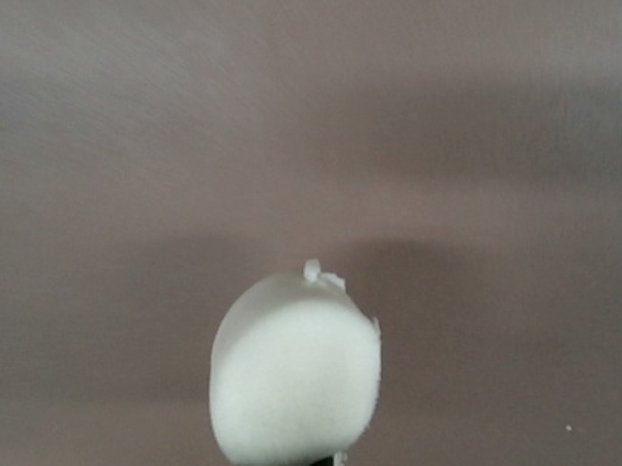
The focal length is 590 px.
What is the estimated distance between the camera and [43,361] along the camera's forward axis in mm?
220

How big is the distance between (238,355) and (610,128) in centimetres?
14.5

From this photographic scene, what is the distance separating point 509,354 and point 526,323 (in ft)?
0.042

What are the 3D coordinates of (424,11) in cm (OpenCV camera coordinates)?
(3.6, -7.0, 18.7)

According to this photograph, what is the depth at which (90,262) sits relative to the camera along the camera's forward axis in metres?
0.210

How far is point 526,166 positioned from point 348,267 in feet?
0.226

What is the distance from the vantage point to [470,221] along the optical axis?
0.201 meters

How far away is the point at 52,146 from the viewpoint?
0.664ft

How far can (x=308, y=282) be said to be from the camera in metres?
0.135

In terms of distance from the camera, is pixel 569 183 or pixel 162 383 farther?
pixel 162 383

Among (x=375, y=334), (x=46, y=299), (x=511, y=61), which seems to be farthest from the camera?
(x=46, y=299)

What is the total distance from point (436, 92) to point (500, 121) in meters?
0.023

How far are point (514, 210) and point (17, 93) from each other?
0.171 m

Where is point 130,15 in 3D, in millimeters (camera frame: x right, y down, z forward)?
(-57, -69, 192)

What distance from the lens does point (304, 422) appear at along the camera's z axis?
0.129 metres

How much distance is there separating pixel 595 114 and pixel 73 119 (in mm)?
172

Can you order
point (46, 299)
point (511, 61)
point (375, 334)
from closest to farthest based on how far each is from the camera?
point (375, 334), point (511, 61), point (46, 299)

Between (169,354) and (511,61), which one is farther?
(169,354)

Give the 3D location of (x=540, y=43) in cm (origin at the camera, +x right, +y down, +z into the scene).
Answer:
(7.3, -6.0, 18.8)

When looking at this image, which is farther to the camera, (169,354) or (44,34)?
(169,354)

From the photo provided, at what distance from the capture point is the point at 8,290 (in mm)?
214

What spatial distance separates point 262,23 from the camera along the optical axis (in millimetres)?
191

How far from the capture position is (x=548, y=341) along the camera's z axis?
0.209 meters
